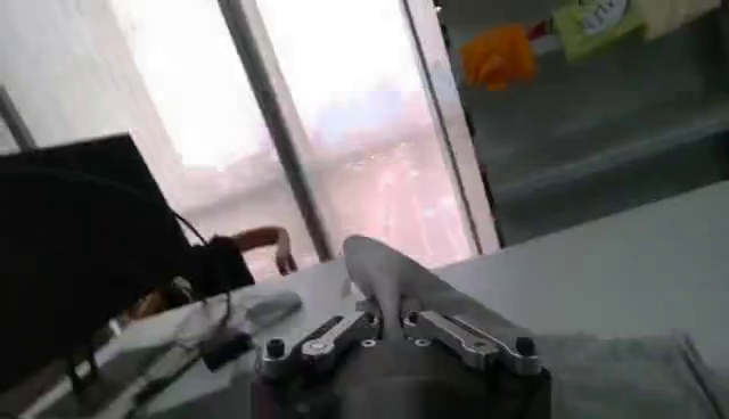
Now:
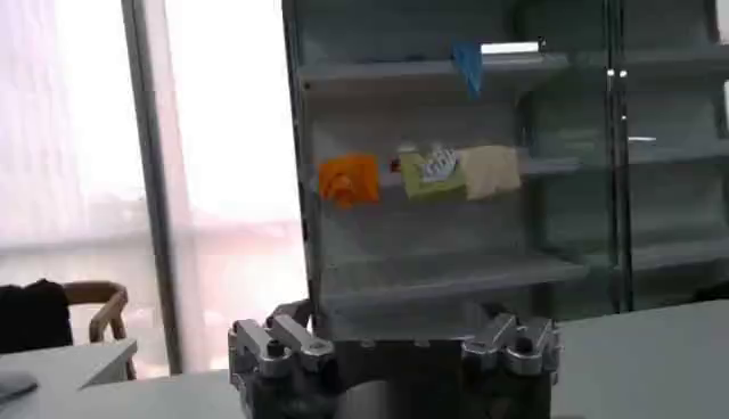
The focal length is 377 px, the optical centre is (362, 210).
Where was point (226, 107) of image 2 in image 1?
[323, 29]
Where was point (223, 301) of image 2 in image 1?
[367, 225]
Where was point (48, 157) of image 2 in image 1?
[182, 128]
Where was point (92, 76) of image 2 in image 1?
[194, 38]
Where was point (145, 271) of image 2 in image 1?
[290, 212]
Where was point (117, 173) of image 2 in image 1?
[242, 127]
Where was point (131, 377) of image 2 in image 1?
hidden
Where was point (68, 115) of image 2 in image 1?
[186, 83]
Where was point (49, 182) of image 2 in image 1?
[189, 150]
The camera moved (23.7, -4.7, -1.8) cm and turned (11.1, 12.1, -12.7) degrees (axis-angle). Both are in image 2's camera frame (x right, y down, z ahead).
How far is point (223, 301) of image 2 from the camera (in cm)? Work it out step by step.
Same point in image 1: (367, 225)
Lens distortion: small
Corrected for the turn = (367, 225) rotated by (-11.1, -12.1, 12.7) degrees = (274, 292)
Shift in x = 274 - 223 = 51 px
Pixels from centre = 274 - 362 = -88 px
Depth = (focal length * move right - pixels from centre * move ahead) / shift = (377 * 23.7 - (-88) * (-1.8)) / 51 = (8934.9 - 158.4) / 51 = 8776.5 / 51 = 172.1 cm
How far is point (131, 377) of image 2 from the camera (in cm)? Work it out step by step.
Same point in image 1: hidden, so can't triangulate
Estimated depth ≈ 140.0 cm
